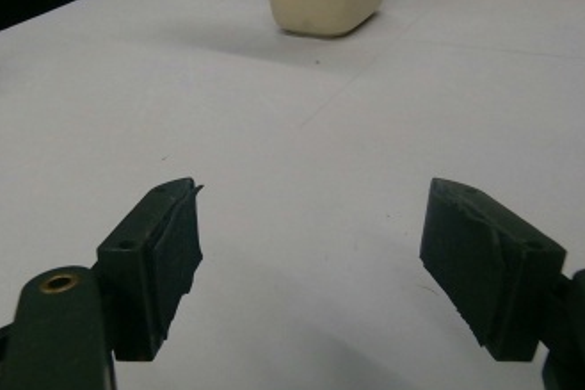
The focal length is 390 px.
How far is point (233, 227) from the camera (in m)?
0.178
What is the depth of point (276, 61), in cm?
30.2
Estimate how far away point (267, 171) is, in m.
0.204
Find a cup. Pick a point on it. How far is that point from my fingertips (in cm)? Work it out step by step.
Where the fingertips would meet: at (310, 218), depth ≈ 11.2 cm
Cup: at (326, 4), depth ≈ 29.3 cm
Ahead = object depth - fingertip depth = 29.3 - 11.2 = 18.1 cm
Right of the fingertips ≈ 2.6 cm
Down from the fingertips ≈ -15.2 cm
Total distance = sqrt(ahead^2 + right^2 + down^2) = sqrt(18.1^2 + 2.6^2 + (-15.2)^2) = 23.8 cm
